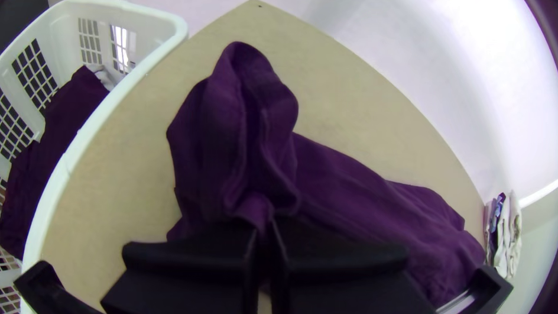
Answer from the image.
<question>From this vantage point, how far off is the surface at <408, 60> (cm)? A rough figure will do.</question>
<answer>32 cm</answer>
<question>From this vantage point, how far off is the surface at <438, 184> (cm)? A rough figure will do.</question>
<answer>27 cm</answer>
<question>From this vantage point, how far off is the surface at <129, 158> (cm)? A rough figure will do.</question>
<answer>11 cm</answer>
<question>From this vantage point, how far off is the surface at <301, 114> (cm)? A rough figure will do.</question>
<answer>19 cm</answer>
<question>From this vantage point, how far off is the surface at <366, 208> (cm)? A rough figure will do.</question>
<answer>18 cm</answer>
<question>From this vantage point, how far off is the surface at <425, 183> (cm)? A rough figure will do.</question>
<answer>25 cm</answer>
